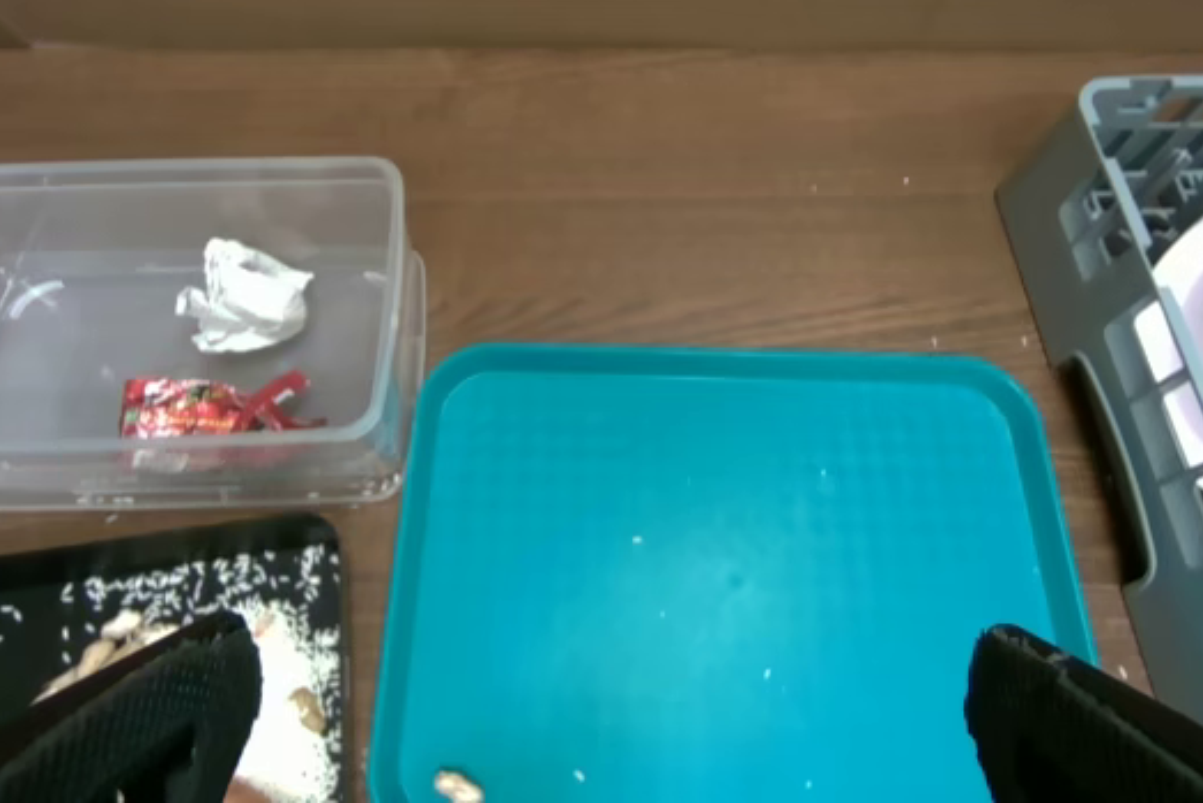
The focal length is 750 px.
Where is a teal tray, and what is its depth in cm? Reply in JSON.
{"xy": [730, 534], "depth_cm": 46.7}
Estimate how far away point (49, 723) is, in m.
0.064
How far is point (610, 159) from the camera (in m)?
0.594
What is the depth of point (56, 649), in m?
0.429
